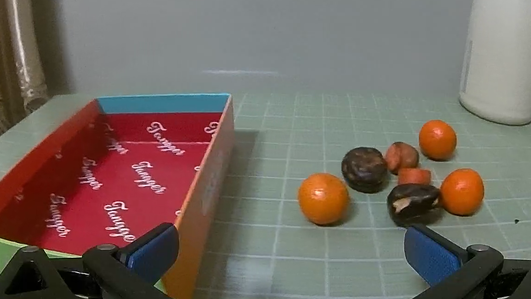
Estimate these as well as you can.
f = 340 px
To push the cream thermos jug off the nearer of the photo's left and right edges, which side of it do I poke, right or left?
left
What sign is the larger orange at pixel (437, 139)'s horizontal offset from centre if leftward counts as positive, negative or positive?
negative
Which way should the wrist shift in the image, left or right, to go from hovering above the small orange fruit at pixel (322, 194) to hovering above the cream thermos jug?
right
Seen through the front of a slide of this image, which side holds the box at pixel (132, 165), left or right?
left
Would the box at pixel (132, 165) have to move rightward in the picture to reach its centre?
yes
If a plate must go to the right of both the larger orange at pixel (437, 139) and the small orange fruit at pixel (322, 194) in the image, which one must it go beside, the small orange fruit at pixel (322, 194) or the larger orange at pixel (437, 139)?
the larger orange
